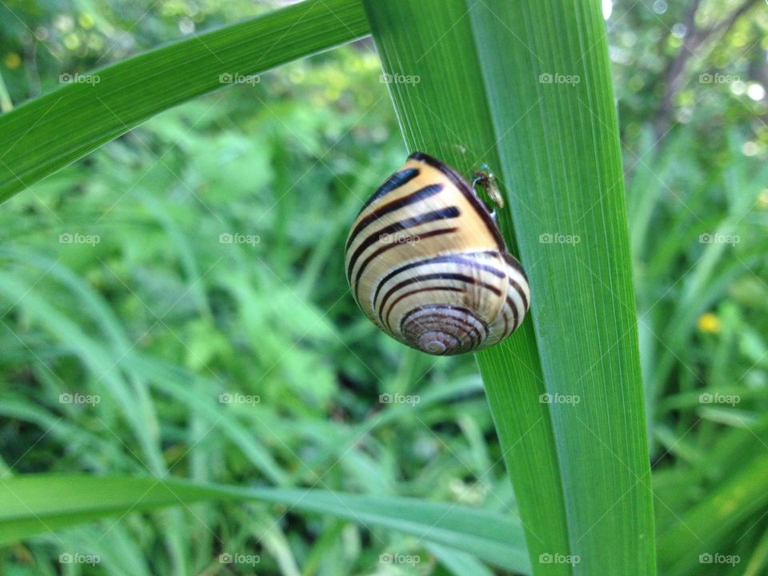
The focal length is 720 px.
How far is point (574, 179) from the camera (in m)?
0.065
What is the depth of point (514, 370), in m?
0.078
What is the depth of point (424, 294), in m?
0.076
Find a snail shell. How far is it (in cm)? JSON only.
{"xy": [434, 262], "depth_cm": 7.5}
